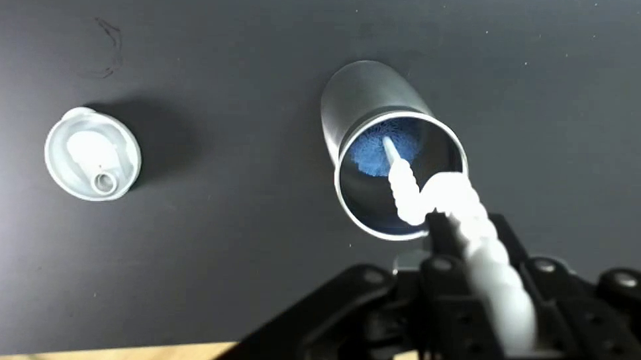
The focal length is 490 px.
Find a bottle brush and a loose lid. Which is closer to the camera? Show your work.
Bottle brush: at (463, 203), depth ≈ 16.6 cm
Loose lid: at (93, 155), depth ≈ 49.3 cm
Compare the depths: 16.6 < 49.3
Closer to the camera: bottle brush
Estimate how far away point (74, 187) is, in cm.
49.9
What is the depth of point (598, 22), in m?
0.524
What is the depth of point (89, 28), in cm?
46.5
